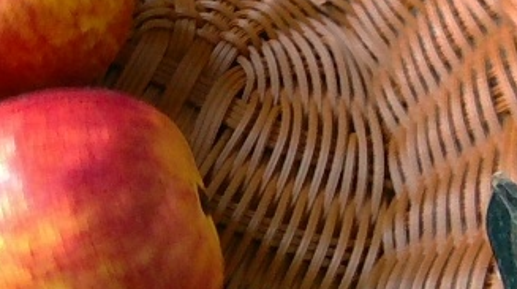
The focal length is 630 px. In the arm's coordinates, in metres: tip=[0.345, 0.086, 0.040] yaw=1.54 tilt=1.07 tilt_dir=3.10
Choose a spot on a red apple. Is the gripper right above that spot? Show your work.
Red apple: at (94, 285)
Spot straight below the gripper: (199, 268)
Gap right in the image ≈ -0.023 m
Gap up in the image ≈ -0.007 m
Image right, in the arm's axes = (cos(yaw), sin(yaw)) = (cos(1.54), sin(1.54)) = (0.031, 1.000)
Image up, in the arm's axes = (-sin(yaw), cos(yaw)) = (-1.000, 0.031)
Move = gap right * image right + gap up * image up = -0.023 * (0.031, 1.000) + (-0.007) * (-1.000, 0.031) = (0.006, -0.023) m
New position = tip + move = (0.345, 0.086) + (0.006, -0.023) = (0.351, 0.063) m
Length of the move = sqrt(0.006^2 + (-0.023)^2) = 0.024 m
Lined up (within 0.02 m)? 0.024 >= 0.02, so no
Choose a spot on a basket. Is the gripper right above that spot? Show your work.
Basket: at (356, 40)
Spot straight below the gripper: (199, 268)
Gap right in the image ≈ 0.062 m
Gap up in the image ≈ 0.093 m
Image right, in the arm's axes = (cos(yaw), sin(yaw)) = (cos(1.54), sin(1.54)) = (0.031, 1.000)
Image up, in the arm's axes = (-sin(yaw), cos(yaw)) = (-1.000, 0.031)
Move = gap right * image right + gap up * image up = 0.062 * (0.031, 1.000) + 0.093 * (-1.000, 0.031) = (-0.091, 0.065) m
New position = tip + move = (0.345, 0.086) + (-0.091, 0.065) = (0.254, 0.151) m
Length of the move = sqrt((-0.091)^2 + 0.065^2) = 0.112 m
Lined up (within 0.02 m)? 0.112 >= 0.02, so no
